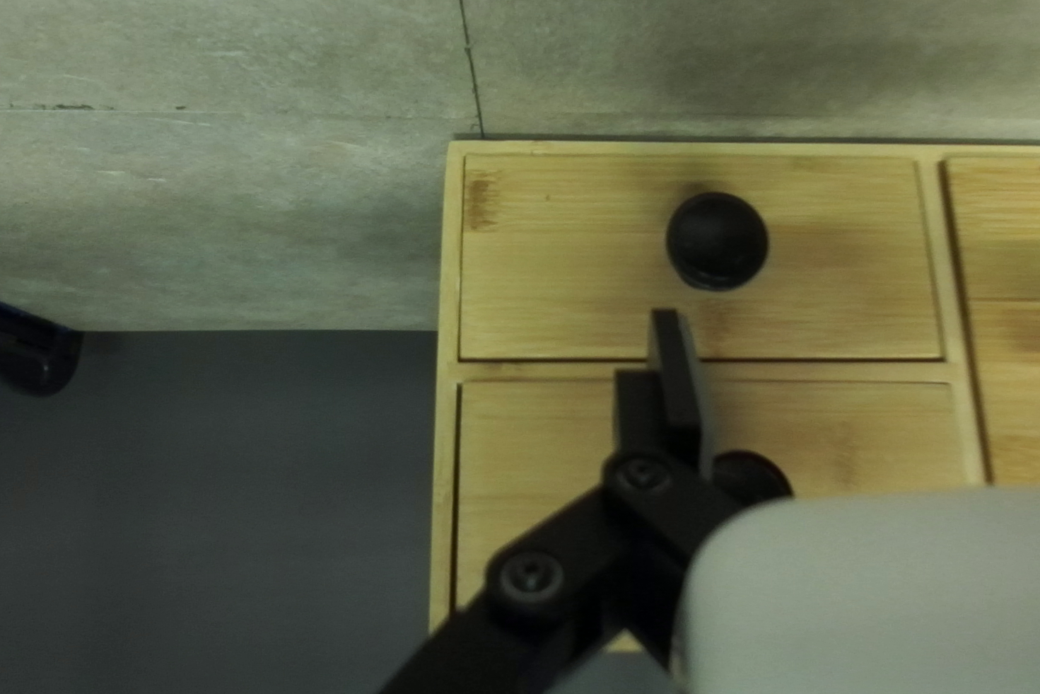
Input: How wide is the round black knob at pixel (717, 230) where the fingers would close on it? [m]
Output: 0.030 m
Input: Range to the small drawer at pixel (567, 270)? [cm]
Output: 23.8 cm
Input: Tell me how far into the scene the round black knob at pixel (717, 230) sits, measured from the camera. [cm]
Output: 22.4 cm
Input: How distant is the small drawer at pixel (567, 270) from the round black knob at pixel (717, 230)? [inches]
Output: 1.9 in
